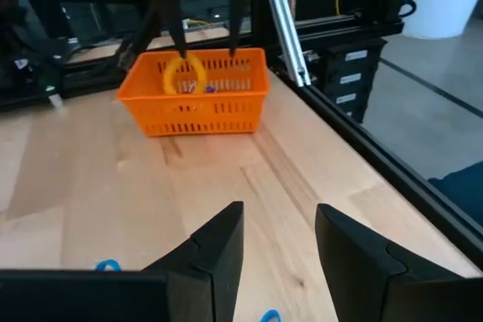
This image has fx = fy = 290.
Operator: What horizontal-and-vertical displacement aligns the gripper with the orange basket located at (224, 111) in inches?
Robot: Left by 1.4 inches, up by 0.3 inches
